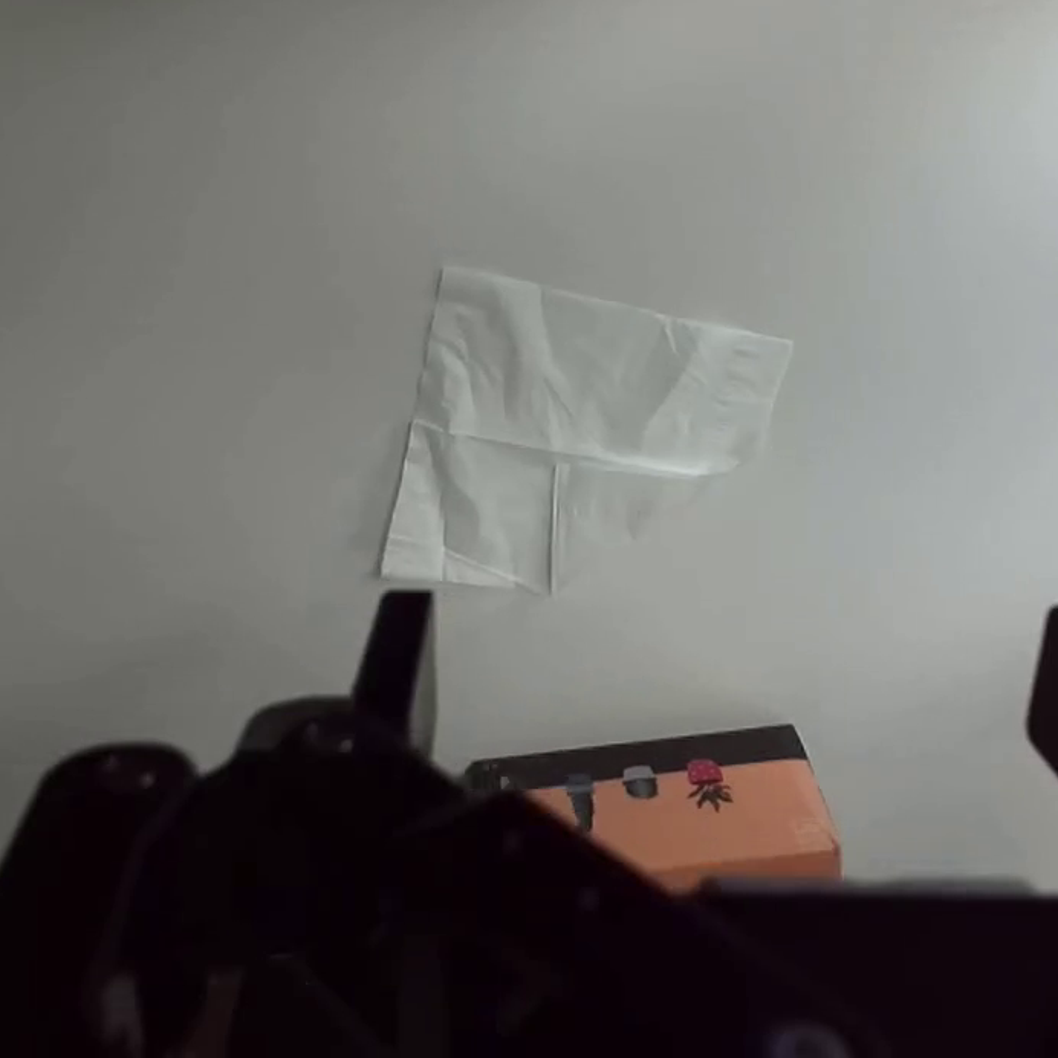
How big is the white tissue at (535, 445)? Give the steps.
Real size ≈ 19.0 cm
Edges: (413, 420), (707, 482)
Size in pixels = √((707 - 413)² + (482 - 420)²) = 300 px
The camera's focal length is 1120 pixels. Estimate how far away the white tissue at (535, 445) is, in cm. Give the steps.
Depth = focal length · real size / size in pixels = 1120 · 19.0 / 300 = 70.9 cm
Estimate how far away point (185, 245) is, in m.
0.62
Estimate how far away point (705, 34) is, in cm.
58.8
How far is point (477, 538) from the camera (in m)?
0.72
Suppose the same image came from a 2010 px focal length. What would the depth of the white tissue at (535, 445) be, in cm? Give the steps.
Depth = focal length · real size / size in pixels = 2010 · 19.0 / 300 = 127.3 cm
